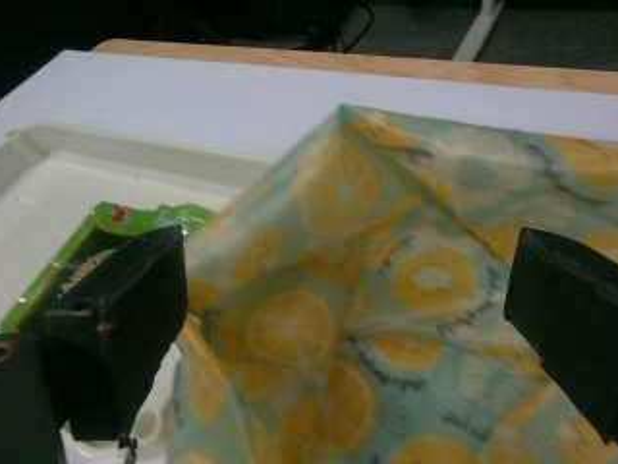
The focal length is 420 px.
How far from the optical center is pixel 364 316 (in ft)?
0.795

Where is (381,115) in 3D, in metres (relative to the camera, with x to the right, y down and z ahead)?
(0.030, -0.049, 0.175)

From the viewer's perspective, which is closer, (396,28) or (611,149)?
(611,149)

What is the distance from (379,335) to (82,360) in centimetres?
19.4

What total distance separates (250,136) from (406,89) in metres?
0.150

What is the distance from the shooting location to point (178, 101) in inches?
17.56

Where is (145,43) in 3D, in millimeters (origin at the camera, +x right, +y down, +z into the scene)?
(-233, -269, 594)

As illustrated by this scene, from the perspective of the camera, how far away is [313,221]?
7.07 inches

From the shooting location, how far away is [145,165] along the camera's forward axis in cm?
37.3

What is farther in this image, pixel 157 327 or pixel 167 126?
pixel 167 126

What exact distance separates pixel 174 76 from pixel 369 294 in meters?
0.371

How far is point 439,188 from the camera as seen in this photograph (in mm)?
185

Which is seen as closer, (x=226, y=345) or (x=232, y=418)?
(x=232, y=418)

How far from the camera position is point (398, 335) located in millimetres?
235

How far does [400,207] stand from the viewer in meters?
0.215

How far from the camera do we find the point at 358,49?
159.1cm

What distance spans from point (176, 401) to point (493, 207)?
0.162 meters

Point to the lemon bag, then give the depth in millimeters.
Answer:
(435, 290), 237 millimeters

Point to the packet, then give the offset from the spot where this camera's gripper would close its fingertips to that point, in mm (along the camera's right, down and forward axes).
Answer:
(78, 256), offset (-175, 11, 189)
